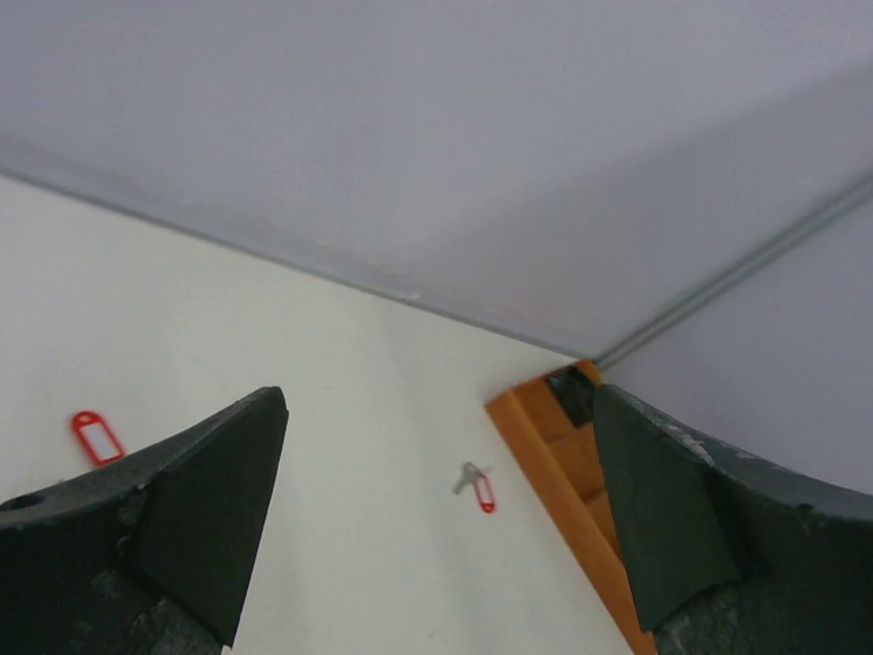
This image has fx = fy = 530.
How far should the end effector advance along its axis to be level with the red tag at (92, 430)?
Roughly 10.6 centimetres ahead of the tips.
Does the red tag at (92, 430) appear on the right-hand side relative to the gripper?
no
